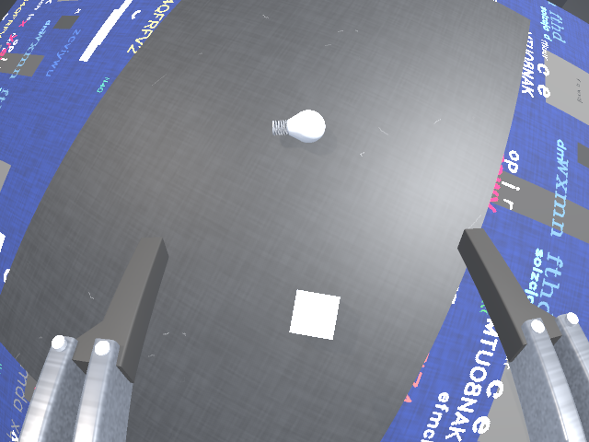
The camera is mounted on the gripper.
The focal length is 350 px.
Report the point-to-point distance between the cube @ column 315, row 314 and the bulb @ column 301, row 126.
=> 15.2 centimetres
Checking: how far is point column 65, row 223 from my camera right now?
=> 31.0 centimetres
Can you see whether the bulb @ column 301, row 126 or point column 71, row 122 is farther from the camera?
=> point column 71, row 122
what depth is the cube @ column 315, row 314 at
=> 24.7 centimetres
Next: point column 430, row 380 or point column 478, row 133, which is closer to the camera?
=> point column 430, row 380
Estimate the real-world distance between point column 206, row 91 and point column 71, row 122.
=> 17.1 centimetres
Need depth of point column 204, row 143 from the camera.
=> 31.8 centimetres
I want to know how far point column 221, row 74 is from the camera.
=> 33.5 centimetres
